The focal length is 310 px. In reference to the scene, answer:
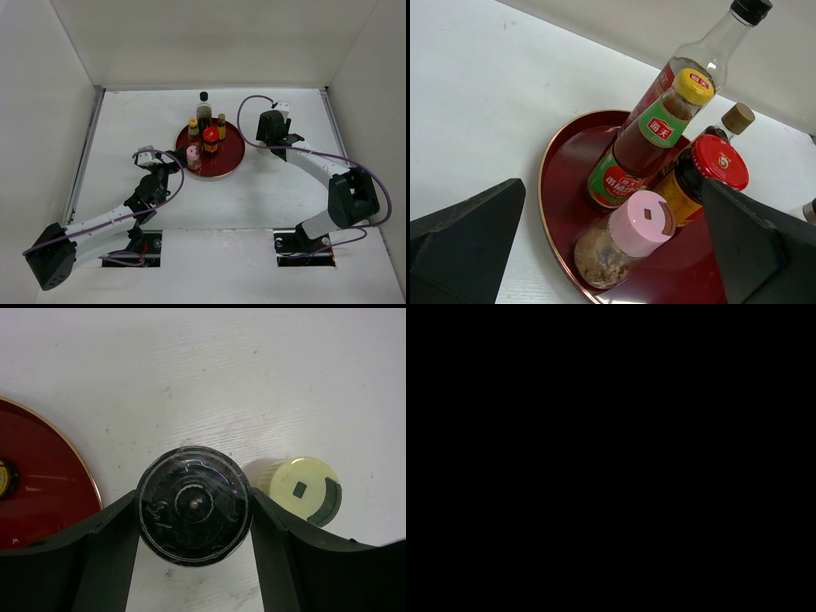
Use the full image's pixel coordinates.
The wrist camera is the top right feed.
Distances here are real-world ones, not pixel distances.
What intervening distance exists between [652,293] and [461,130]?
0.909ft

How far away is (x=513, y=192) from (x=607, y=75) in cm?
42.9

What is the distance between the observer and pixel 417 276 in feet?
0.248

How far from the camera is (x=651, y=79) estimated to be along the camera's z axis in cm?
60.1

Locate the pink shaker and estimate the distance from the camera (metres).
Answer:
(638, 225), 0.238 metres

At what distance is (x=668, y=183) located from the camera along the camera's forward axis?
1.037ft

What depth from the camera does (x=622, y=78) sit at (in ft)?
1.823

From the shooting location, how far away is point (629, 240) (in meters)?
0.244

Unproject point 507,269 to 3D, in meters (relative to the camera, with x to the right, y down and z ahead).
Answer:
(-0.096, 0.108, 0.280)

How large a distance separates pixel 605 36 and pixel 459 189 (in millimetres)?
436

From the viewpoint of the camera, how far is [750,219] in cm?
9.2

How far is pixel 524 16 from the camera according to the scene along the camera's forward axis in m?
0.535

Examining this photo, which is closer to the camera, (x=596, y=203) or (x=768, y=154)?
(x=596, y=203)

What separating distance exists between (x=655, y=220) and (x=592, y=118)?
0.213 metres

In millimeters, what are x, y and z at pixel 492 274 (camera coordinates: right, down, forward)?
(-46, 47, 117)

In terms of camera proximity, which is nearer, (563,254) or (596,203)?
(563,254)

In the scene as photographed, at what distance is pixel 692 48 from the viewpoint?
30.9 cm

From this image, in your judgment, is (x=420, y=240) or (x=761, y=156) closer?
(x=420, y=240)
